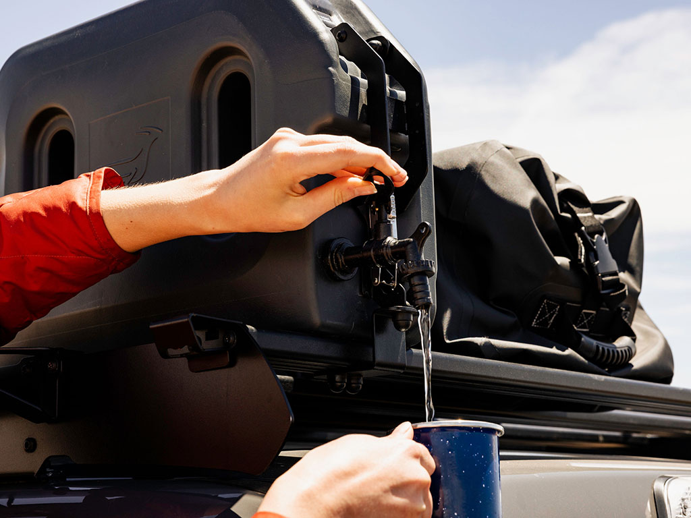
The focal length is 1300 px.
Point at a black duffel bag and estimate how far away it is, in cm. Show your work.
Pixel: (538, 269)
Edges: (434, 168), (669, 381)
Size in the image = √((669 - 434)² + (381 - 168)²) = 317 px
True size ≈ 37.7 cm
Depth = focal length × true size / size in the image = 1300 × 37.7 / 317 = 154.6 cm
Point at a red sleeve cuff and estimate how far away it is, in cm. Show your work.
Pixel: (97, 221)
Edges: (94, 171), (117, 272)
Size in the image = √((117 - 94)² + (272 - 171)²) = 104 px
True size ≈ 9.6 cm
Depth = focal length × true size / size in the image = 1300 × 9.6 / 104 = 120.0 cm
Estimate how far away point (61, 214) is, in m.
1.18
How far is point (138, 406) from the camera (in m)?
1.23
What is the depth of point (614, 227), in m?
1.77
